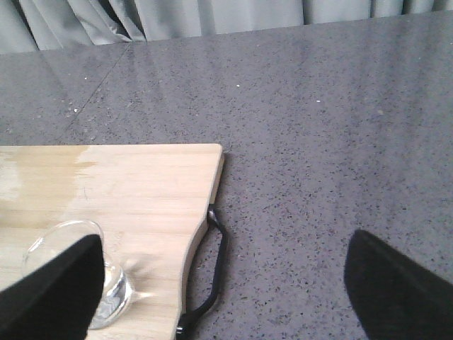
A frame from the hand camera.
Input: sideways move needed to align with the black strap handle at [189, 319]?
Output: left: 26 mm
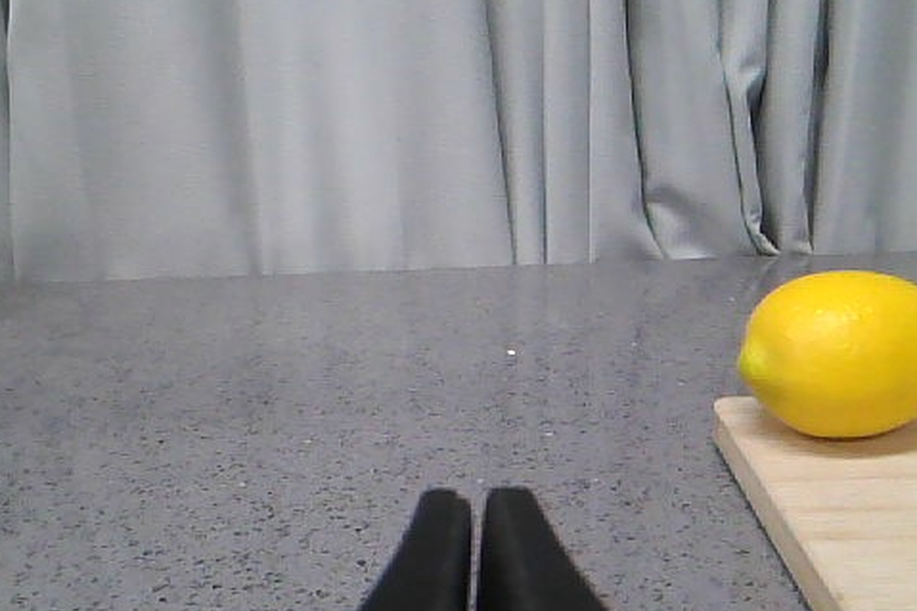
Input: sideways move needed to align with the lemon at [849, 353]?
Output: right: 136 mm
